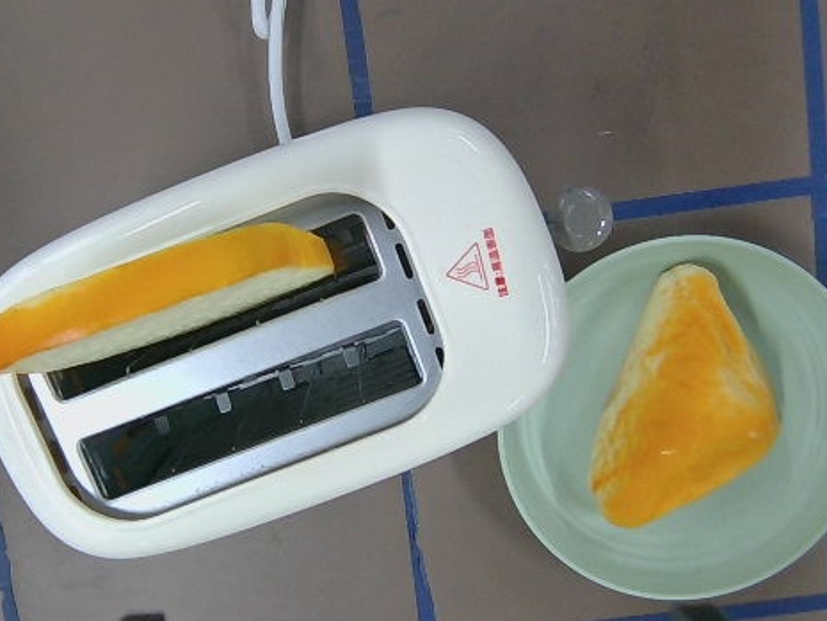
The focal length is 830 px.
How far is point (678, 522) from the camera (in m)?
0.464
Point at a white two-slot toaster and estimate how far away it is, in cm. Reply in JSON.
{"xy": [491, 346], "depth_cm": 29.8}
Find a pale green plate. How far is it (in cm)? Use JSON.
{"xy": [811, 541], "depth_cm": 44.8}
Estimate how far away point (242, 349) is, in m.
0.304
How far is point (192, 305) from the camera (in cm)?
23.9
